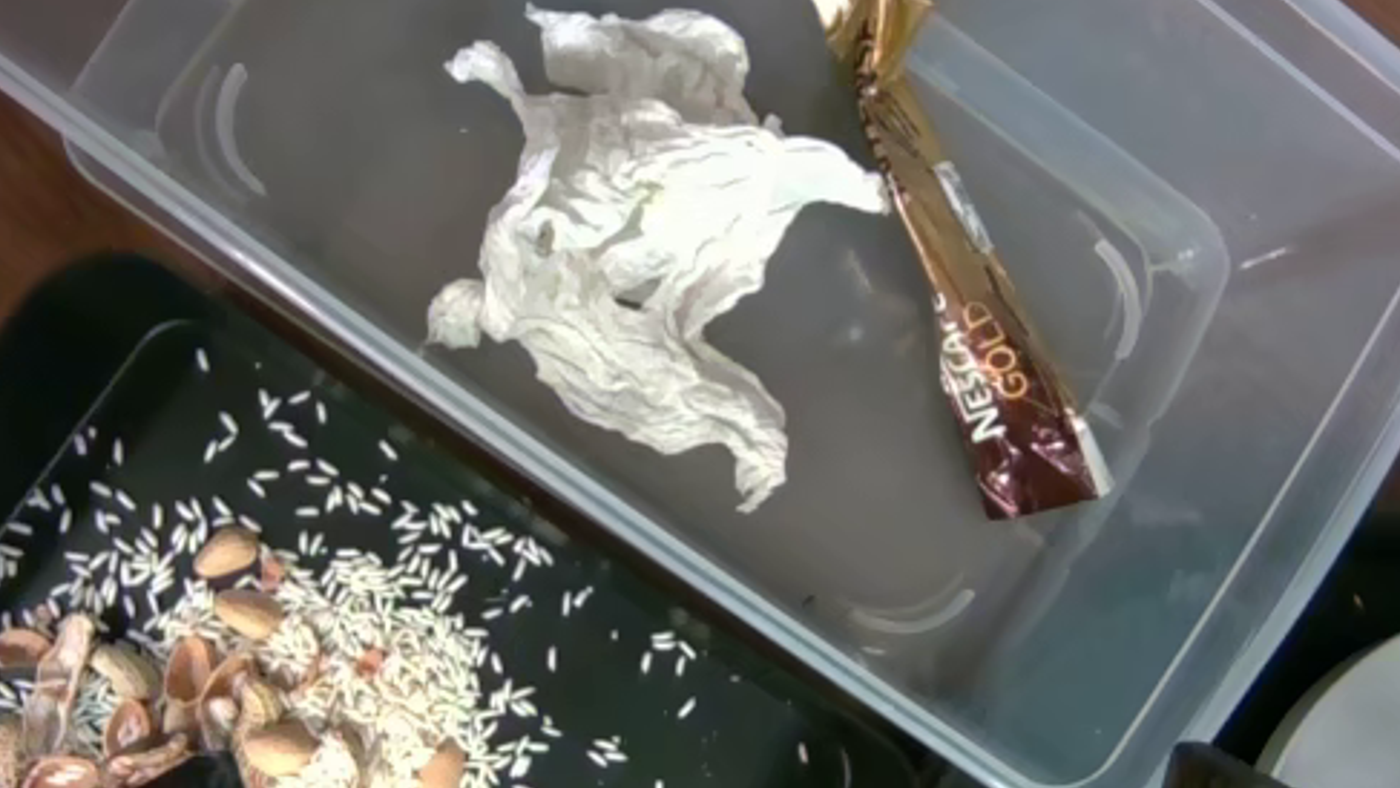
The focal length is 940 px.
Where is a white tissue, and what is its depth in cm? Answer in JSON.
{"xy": [662, 191], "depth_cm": 24.3}
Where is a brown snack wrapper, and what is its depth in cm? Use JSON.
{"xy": [1039, 464], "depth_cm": 27.0}
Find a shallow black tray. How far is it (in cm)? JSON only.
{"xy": [87, 375], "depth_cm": 26.5}
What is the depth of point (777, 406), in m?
0.276
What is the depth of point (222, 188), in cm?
27.2
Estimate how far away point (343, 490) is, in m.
0.273
